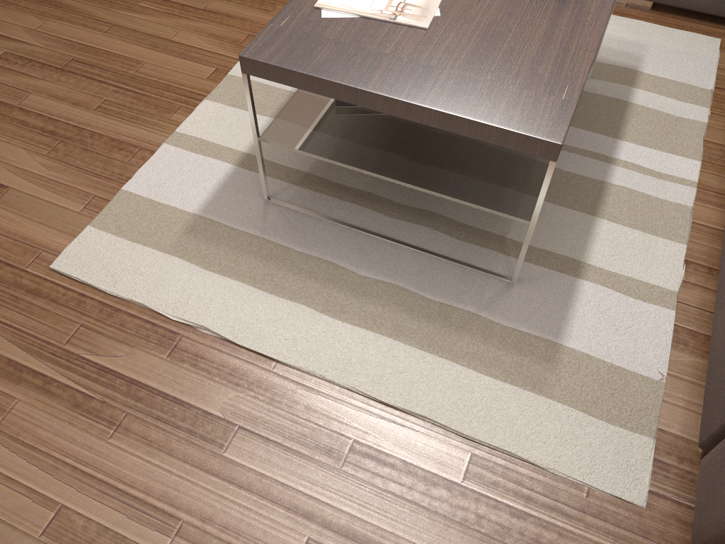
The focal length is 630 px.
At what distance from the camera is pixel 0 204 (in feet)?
6.84

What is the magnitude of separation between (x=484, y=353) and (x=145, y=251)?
1073mm

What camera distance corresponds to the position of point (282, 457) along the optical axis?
1.57 m

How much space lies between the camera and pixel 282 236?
199cm

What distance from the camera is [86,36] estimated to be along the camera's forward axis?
105 inches

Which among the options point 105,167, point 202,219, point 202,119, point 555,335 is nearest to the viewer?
point 555,335

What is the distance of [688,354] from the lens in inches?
68.8

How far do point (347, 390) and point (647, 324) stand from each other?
89 cm

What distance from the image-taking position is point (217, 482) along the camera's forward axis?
1533 mm

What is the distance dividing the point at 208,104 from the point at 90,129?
1.43ft

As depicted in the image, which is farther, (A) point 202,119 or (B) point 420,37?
(A) point 202,119

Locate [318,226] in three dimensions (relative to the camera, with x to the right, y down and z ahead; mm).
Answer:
(-143, -147, 2023)

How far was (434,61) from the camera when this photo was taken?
1.63 meters

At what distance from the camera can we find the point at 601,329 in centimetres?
179

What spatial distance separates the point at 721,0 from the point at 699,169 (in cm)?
94

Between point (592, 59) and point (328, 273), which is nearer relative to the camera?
point (592, 59)

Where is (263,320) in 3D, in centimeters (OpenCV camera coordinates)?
(-29, 14, 180)

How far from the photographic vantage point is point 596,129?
230 centimetres

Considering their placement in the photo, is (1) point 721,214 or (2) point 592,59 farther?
(1) point 721,214

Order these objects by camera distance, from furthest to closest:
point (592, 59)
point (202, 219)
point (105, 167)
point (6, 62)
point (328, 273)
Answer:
point (6, 62), point (105, 167), point (202, 219), point (328, 273), point (592, 59)

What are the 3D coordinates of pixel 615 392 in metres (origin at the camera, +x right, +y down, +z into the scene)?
(0.68, 0.32, 1.68)

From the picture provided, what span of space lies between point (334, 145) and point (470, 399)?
0.82 metres

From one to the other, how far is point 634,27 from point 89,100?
227 cm
